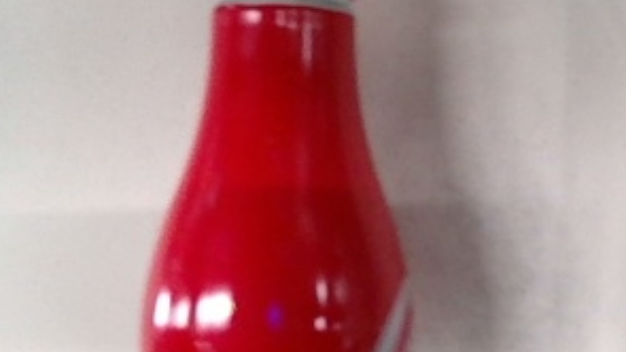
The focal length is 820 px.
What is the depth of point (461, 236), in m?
0.177
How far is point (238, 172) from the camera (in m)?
0.145
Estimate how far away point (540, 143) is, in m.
0.173
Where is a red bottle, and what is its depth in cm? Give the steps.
Position in the image: (276, 317)
Edges: (151, 282), (404, 282)
Apparent size = 404 - 151 = 253 px
Physical size: about 4.7 cm
Distance from the camera = focal length * physical size / apparent size = 820 * 4.7 / 253 = 15.2 cm
